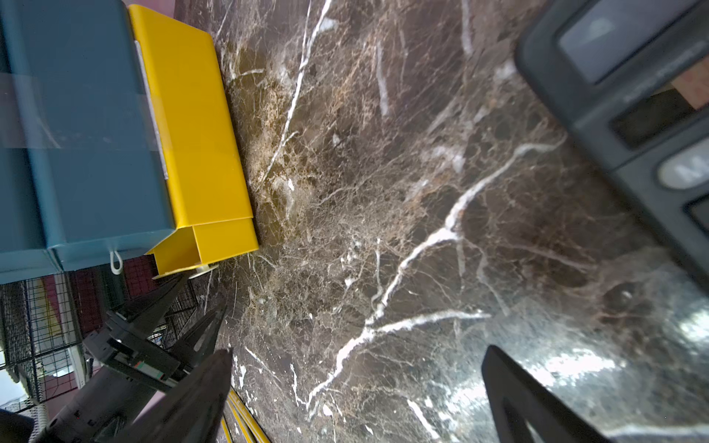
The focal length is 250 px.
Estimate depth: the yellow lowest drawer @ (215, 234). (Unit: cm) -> 24.8 centimetres
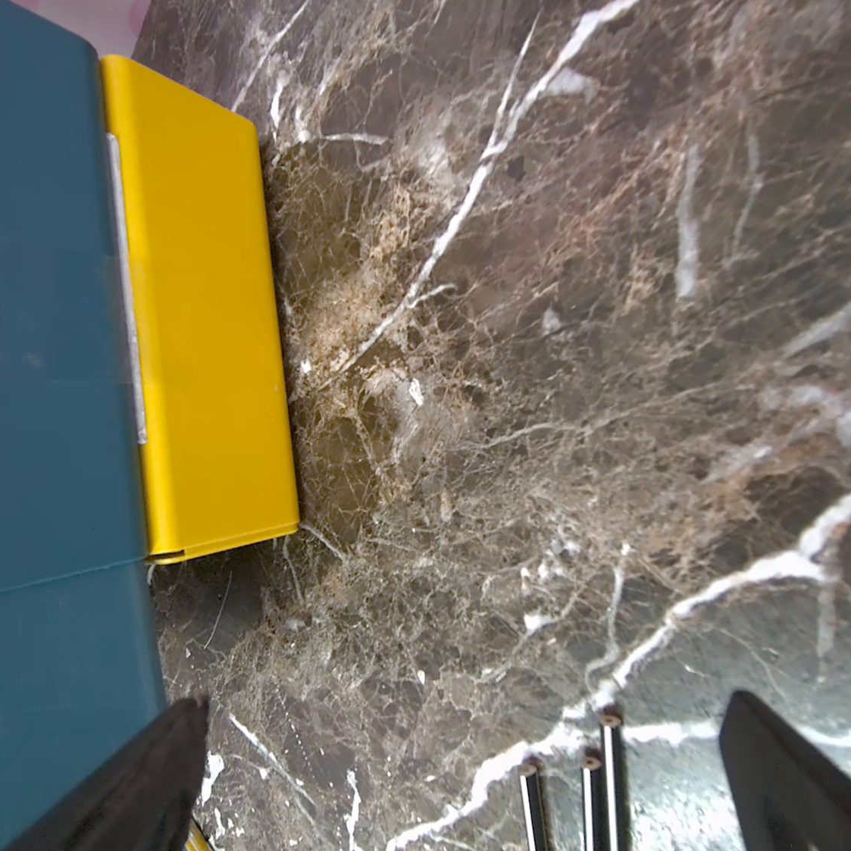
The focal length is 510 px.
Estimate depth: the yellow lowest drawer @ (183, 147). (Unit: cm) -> 23.8 centimetres
